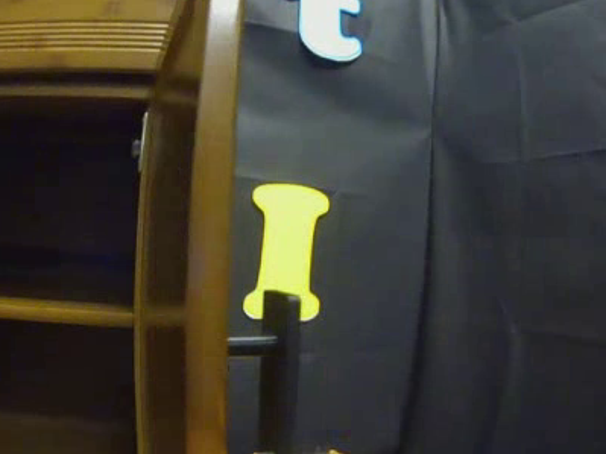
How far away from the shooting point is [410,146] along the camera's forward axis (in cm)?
122.1

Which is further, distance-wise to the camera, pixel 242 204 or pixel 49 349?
pixel 242 204

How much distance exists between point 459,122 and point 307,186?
0.431m

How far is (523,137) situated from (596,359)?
0.549m

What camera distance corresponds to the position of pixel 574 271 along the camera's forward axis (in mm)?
826

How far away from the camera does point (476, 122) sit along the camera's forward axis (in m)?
1.117

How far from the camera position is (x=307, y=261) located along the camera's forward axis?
110.9cm

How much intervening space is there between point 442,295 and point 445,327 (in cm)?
8.7

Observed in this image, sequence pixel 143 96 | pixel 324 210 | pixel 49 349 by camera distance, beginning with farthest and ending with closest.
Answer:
pixel 324 210 > pixel 49 349 > pixel 143 96

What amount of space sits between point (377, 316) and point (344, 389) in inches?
8.56

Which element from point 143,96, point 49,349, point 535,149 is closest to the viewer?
point 143,96

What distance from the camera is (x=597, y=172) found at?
810mm

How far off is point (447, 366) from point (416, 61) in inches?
36.05

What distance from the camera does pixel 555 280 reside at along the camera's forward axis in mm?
863

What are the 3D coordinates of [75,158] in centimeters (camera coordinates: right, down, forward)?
(-40.1, -13.9, 79.0)

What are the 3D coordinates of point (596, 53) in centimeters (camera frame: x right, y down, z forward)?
(61.1, -40.7, 82.5)

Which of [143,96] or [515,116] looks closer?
[143,96]

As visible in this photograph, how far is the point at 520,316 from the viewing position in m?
0.919

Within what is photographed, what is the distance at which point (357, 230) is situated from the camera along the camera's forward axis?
3.798 ft

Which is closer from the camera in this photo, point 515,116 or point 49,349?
point 49,349

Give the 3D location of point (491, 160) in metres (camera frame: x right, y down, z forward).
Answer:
(0.433, -0.174, 1.056)

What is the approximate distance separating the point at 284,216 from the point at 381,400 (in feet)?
1.871

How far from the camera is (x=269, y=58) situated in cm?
113.5
